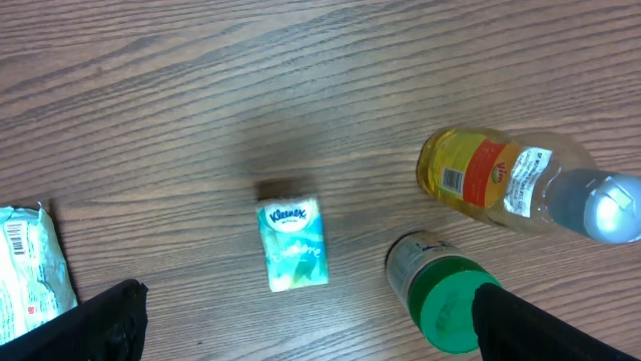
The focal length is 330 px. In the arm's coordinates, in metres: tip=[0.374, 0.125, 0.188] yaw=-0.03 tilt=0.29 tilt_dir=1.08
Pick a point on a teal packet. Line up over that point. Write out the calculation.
Teal packet: pixel (290, 219)
Spot straight below the gripper: (290, 181)
Error right in the image ≈ 0.000 m
Error up in the image ≈ -0.026 m
Image right, in the arm's axes = (cos(yaw), sin(yaw)) = (cos(-0.03), sin(-0.03)) = (1.000, -0.030)
Image up, in the arm's axes = (-sin(yaw), cos(yaw)) = (0.030, 1.000)
Move = error right × image right + error up × image up = 0.000 × (1.000, -0.030) + (-0.026) × (0.030, 1.000) = (-0.001, -0.026) m
New position = tip + move = (0.374, 0.125) + (-0.001, -0.026) = (0.373, 0.099) m
Length of the move = √((-0.001)² + (-0.026)²) = 0.026 m
Lined up before the move (within 0.02 m)? 0.026 ≥ 0.02, so no
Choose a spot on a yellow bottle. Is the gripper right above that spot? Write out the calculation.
Yellow bottle: pixel (524, 181)
Spot straight below the gripper: (290, 181)
Error right in the image ≈ 0.117 m
Error up in the image ≈ 0.022 m
Image right, in the arm's axes = (cos(yaw), sin(yaw)) = (cos(-0.03), sin(-0.03)) = (1.000, -0.030)
Image up, in the arm's axes = (-sin(yaw), cos(yaw)) = (0.030, 1.000)
Move = error right × image right + error up × image up = 0.117 × (1.000, -0.030) + 0.022 × (0.030, 1.000) = (0.118, 0.018) m
New position = tip + move = (0.374, 0.125) + (0.118, 0.018) = (0.492, 0.143) m
Length of the move = √(0.118² + 0.018²) = 0.119 m
Lined up (within 0.02 m)? 0.119 ≥ 0.02, so no
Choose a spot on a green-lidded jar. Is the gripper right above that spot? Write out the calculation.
Green-lidded jar: pixel (435, 277)
Spot straight below the gripper: (290, 181)
Error right in the image ≈ 0.099 m
Error up in the image ≈ -0.056 m
Image right, in the arm's axes = (cos(yaw), sin(yaw)) = (cos(-0.03), sin(-0.03)) = (1.000, -0.030)
Image up, in the arm's axes = (-sin(yaw), cos(yaw)) = (0.030, 1.000)
Move = error right × image right + error up × image up = 0.099 × (1.000, -0.030) + (-0.056) × (0.030, 1.000) = (0.097, -0.059) m
New position = tip + move = (0.374, 0.125) + (0.097, -0.059) = (0.471, 0.066) m
Length of the move = √(0.097² + (-0.059)²) = 0.114 m
Lined up (within 0.02 m)? 0.114 ≥ 0.02, so no
